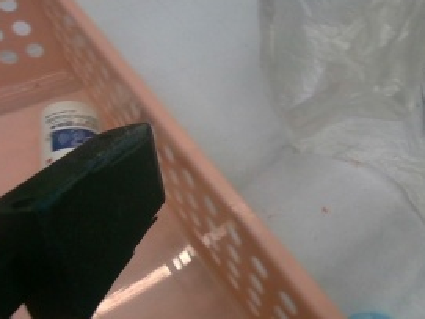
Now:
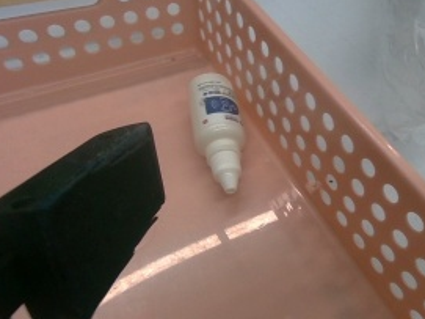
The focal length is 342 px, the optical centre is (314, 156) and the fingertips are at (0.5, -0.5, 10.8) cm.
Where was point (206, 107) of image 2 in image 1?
[53, 143]
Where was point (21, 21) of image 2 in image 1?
out of view
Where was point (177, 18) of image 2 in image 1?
[31, 38]
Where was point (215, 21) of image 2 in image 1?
[66, 40]
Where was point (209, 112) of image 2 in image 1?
[55, 148]
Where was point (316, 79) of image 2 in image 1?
[150, 110]
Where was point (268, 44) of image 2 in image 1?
[105, 67]
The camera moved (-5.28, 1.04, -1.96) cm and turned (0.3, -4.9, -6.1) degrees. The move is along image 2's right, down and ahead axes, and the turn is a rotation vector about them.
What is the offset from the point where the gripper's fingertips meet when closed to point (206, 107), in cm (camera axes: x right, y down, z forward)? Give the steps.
In image 1: (53, 143)
Lens distortion: small
Without the rotation = (53, 143) rotated by (-0.3, 4.9, 6.1) degrees = (99, 121)
Shift in x = 99 - 206 = -107 px
Pixels from centre = 99 - 314 = -215 px
Depth = (focal length * move right - pixels from centre * move ahead) / shift = (342 * (-5.28) - (-215) * (-1.96)) / (-107) = (-1805.76 - 421.4) / (-107) = -2227.16 / (-107) = 20.8 cm
Right of the camera = (x - centre x) * depth / focal length = (206 - 314) * 20.8 / 342 = -6.6 cm
Down from the camera = (y - centre y) * depth / focal length = (107 - 156) * 20.8 / 342 = -3.0 cm
Offset = (right, down, depth) - fingertips = (-6.6, -3.0, 20.8) - (0.5, -0.5, 10.8) = (-7.1, -2.5, 10.0) cm
Is that point where the fingertips would close? no
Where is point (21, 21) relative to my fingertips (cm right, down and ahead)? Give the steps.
In image 1: out of view, so can't triangulate
Estimated depth ~ 20.2 cm
Right of the camera ~ -17.5 cm
Down from the camera ~ -8.0 cm
Offset = (right, down, depth) - fingertips = (-17.5, -8.0, 20.2) - (0.5, -0.5, 10.8) = (-18.0, -7.5, 9.4) cm
Is that point where the fingertips would close? no
